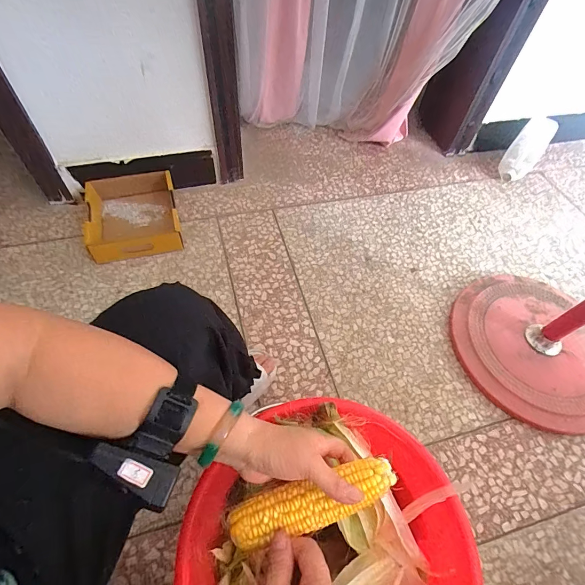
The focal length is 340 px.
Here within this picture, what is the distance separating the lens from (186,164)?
1003mm

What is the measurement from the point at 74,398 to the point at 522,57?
1.341 meters

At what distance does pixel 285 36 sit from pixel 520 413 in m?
1.137

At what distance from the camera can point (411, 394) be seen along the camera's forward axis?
0.770 meters

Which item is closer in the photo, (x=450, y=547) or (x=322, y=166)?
(x=450, y=547)

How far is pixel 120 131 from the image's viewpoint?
1193mm

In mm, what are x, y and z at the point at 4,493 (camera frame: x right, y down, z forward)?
(-257, 179, 303)

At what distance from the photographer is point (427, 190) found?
1.128 m

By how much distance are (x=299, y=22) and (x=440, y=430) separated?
110.8cm

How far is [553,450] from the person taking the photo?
71.8 centimetres

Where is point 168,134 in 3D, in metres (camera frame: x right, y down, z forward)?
(-0.408, -0.521, 1.123)

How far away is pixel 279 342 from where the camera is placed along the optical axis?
82.1 cm

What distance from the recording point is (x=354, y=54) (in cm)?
102.7

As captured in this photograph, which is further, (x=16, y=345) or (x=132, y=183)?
(x=132, y=183)

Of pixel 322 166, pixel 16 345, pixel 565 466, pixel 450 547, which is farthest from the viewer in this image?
pixel 322 166

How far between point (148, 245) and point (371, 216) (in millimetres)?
654

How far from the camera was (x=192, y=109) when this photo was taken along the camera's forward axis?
39.11 inches

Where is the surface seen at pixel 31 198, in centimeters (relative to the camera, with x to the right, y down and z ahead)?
(-77.4, -27.8, 101.0)

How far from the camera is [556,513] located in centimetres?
65.9

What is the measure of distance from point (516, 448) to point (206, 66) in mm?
1079

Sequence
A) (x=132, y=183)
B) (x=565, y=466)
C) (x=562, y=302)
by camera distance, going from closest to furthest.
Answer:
1. (x=565, y=466)
2. (x=562, y=302)
3. (x=132, y=183)

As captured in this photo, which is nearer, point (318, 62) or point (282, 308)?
point (282, 308)

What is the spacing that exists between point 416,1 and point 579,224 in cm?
82.7
